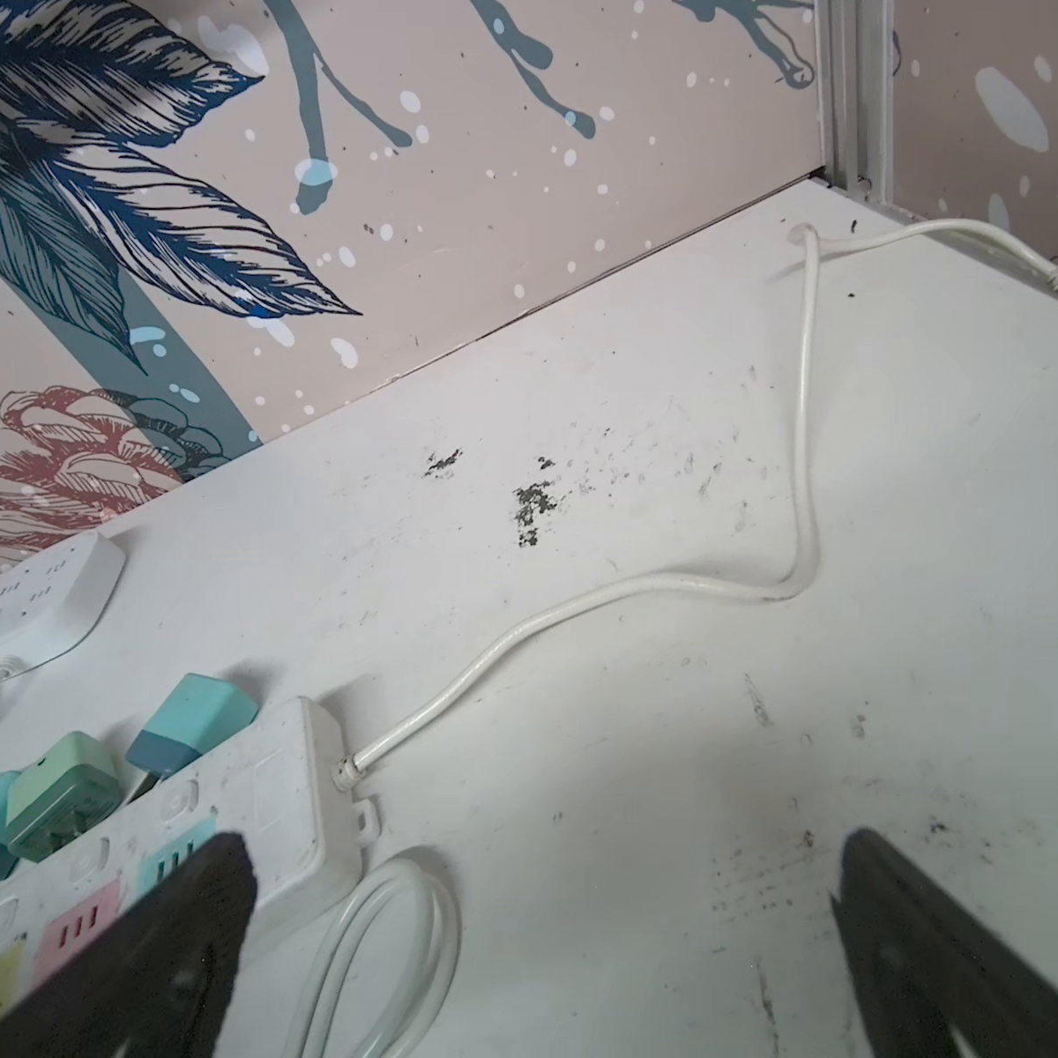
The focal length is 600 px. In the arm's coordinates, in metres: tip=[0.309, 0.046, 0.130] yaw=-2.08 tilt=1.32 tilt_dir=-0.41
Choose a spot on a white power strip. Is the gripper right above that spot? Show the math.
White power strip: pixel (262, 791)
Where the gripper would land: (693, 1015)
Offset right in the picture ≈ -0.151 m
Offset up in the picture ≈ 0.072 m
Picture right, in the arm's axes = (cos(yaw), sin(yaw)) = (cos(-2.08), sin(-2.08)) = (-0.487, -0.873)
Picture up, in the arm's axes = (-sin(yaw), cos(yaw)) = (0.873, -0.487)
Move = offset right × picture right + offset up × picture up = -0.151 × (-0.487, -0.873) + 0.072 × (0.873, -0.487) = (0.136, 0.097) m
Goal = tip + move = (0.309, 0.046) + (0.136, 0.097) = (0.445, 0.143) m
Length of the move = √(0.136² + 0.097²) = 0.167 m
Lined up (within 0.02 m)? 0.167 ≥ 0.02, so no
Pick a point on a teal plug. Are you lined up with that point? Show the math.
Teal plug: pixel (209, 711)
Where the gripper would land: (693, 1015)
Offset right in the picture ≈ -0.207 m
Offset up in the picture ≈ 0.122 m
Picture right, in the arm's axes = (cos(yaw), sin(yaw)) = (cos(-2.08), sin(-2.08)) = (-0.487, -0.873)
Picture up, in the arm's axes = (-sin(yaw), cos(yaw)) = (0.873, -0.487)
Move = offset right × picture right + offset up × picture up = -0.207 × (-0.487, -0.873) + 0.122 × (0.873, -0.487) = (0.207, 0.121) m
Goal = tip + move = (0.309, 0.046) + (0.207, 0.121) = (0.516, 0.167) m
Length of the move = √(0.207² + 0.121²) = 0.240 m
Lined up (within 0.02 m)? 0.240 ≥ 0.02, so no
